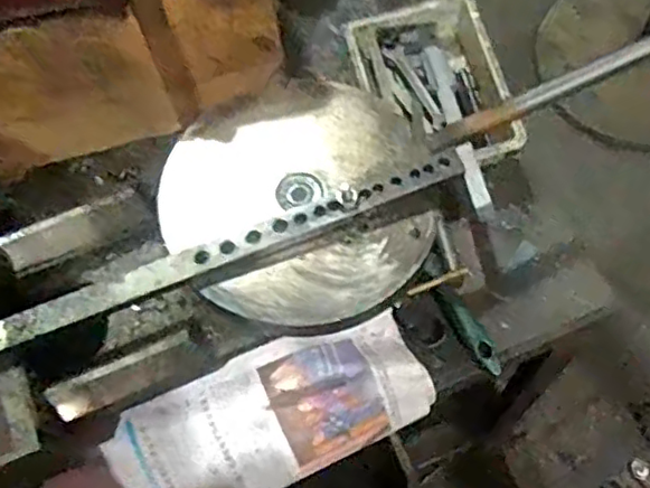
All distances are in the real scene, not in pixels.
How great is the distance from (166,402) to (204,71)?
0.282 metres

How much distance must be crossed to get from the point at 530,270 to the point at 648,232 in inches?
38.23

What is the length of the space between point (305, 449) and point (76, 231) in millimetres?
236

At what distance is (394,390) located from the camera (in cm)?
53.9

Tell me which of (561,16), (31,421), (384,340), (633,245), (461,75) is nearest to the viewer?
(31,421)

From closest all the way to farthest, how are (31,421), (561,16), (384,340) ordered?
(31,421) < (384,340) < (561,16)

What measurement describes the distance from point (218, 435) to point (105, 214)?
7.25 inches

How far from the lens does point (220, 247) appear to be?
0.456m

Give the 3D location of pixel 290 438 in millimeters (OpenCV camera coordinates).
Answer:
(-26, 153, 525)

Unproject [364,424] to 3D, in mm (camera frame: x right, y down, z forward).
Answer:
(33, 148, 542)

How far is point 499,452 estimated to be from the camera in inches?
46.20

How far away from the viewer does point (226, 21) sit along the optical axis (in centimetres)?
59.5

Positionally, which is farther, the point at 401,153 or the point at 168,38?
the point at 168,38

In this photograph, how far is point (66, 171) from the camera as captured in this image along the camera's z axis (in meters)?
0.681

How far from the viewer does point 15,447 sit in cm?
42.0

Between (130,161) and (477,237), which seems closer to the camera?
(477,237)

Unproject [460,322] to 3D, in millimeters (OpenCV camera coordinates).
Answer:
(114, 67, 556)

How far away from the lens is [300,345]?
1.785 feet

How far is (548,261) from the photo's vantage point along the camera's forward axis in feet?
1.947

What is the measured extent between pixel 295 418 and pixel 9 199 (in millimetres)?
352

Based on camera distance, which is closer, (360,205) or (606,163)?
(360,205)

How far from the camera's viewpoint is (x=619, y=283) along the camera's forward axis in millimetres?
1416

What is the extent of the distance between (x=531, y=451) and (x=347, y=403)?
0.775m
